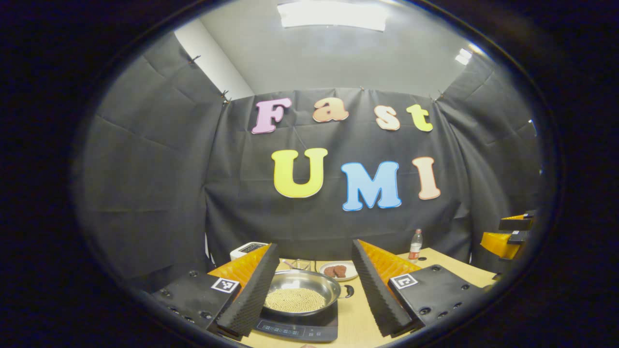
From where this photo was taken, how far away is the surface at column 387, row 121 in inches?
Approximately 38.0 inches
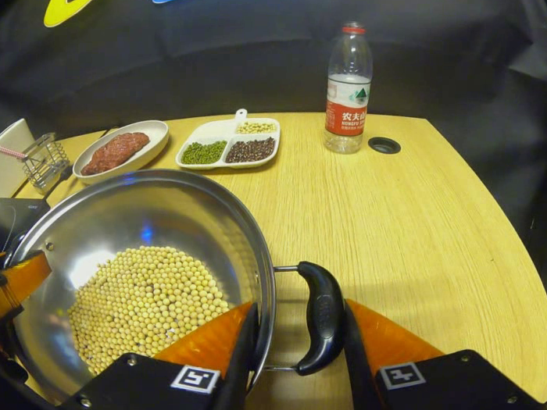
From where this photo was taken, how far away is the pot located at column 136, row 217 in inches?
Approximately 9.3 inches
